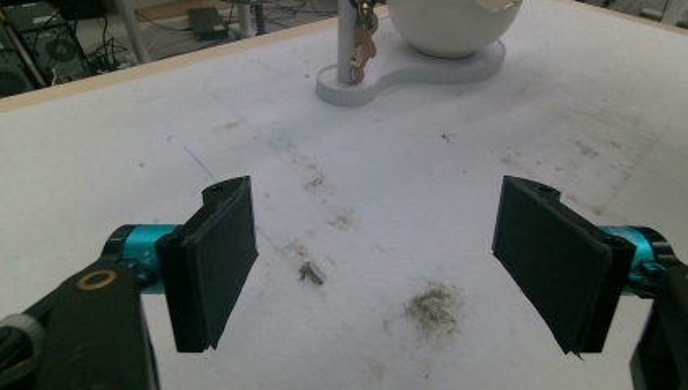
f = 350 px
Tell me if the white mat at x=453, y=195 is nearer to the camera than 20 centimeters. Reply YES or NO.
NO.
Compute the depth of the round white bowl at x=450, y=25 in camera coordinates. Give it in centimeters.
32.8 centimeters.
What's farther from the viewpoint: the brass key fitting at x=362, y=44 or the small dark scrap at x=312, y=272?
The brass key fitting.
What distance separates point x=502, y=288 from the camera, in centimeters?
19.1 centimeters.
